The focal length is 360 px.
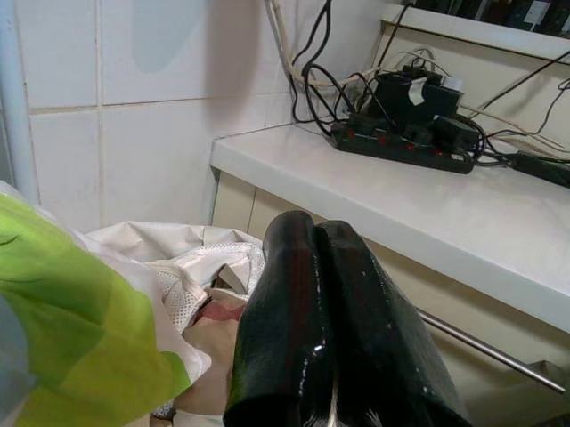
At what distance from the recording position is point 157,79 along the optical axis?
335 mm

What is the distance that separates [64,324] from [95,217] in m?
0.226

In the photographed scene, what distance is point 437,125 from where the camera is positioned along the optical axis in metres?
0.590

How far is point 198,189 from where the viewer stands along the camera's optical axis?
0.471m

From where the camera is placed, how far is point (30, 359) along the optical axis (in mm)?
131

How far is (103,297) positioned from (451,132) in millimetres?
558

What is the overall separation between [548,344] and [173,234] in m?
0.375

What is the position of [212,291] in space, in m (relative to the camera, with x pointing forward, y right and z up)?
(0.288, -0.057, -0.068)

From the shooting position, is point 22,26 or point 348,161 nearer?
point 22,26

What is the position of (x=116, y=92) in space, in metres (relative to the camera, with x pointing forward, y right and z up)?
(0.305, -0.142, 0.098)

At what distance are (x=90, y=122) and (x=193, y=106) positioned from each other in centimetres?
12.2

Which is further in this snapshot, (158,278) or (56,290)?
(158,278)

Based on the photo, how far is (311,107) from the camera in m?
0.557

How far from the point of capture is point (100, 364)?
6.08 inches

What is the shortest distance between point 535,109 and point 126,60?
72.5cm

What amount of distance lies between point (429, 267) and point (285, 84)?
334mm

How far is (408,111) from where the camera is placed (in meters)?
0.659

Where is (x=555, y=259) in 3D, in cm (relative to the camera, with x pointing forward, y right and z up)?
(37.8, 29.1, -5.6)

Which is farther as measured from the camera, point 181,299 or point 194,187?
point 194,187

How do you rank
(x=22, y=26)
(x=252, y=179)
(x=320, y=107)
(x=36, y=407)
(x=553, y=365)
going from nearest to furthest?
(x=36, y=407) < (x=22, y=26) < (x=553, y=365) < (x=252, y=179) < (x=320, y=107)

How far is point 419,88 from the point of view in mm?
651

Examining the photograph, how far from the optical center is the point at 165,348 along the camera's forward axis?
7.44 inches

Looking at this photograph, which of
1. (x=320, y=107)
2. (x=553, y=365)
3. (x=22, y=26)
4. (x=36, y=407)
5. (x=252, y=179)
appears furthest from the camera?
(x=320, y=107)
